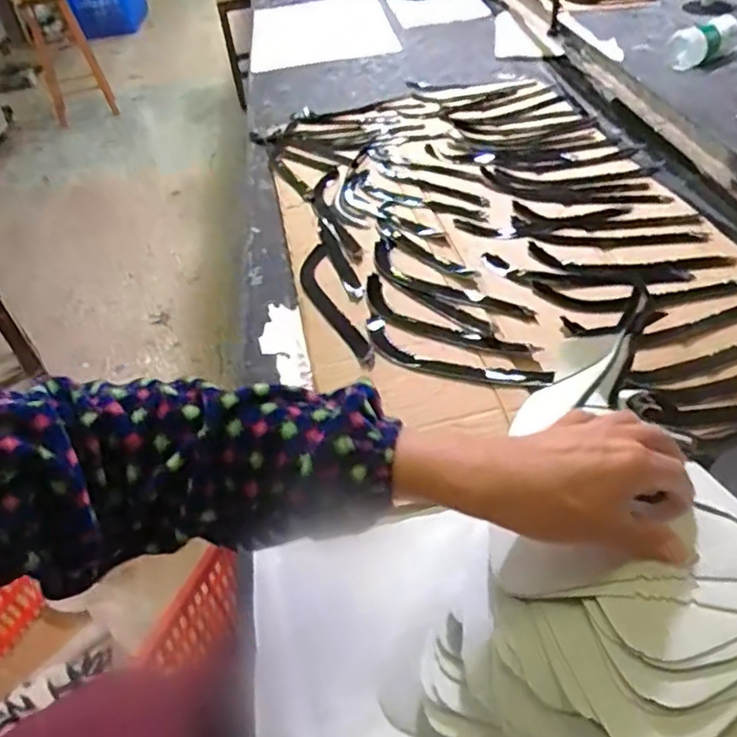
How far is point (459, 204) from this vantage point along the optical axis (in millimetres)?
793

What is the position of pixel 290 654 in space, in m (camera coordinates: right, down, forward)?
(-0.053, 0.194, 0.417)

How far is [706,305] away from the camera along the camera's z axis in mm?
616

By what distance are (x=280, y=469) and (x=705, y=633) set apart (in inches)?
9.27

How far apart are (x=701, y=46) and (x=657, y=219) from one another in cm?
61.6

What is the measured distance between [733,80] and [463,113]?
0.551m

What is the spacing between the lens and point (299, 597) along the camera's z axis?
1.473 ft

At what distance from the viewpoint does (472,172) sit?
0.848m

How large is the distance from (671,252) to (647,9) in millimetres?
1099

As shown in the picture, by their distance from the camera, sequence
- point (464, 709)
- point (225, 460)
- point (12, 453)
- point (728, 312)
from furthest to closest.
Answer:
point (728, 312)
point (464, 709)
point (225, 460)
point (12, 453)

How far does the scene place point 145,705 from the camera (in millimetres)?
497

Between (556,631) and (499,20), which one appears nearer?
(556,631)

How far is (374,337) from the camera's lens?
1.988 ft

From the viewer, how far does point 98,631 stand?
123.8 cm

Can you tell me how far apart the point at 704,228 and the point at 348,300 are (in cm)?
42.8

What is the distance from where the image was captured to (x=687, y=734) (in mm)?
295

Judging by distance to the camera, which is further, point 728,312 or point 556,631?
point 728,312

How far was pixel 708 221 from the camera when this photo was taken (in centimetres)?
72.4

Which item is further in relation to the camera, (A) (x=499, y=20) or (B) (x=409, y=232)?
(A) (x=499, y=20)

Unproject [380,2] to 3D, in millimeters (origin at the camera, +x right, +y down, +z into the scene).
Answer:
(35, -1059, 1732)

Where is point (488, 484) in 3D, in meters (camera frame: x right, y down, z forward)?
(0.059, 0.057, 0.300)

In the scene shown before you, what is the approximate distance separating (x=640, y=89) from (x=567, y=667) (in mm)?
902

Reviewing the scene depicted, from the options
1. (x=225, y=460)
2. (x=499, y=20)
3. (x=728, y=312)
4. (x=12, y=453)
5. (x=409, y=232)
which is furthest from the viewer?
(x=499, y=20)
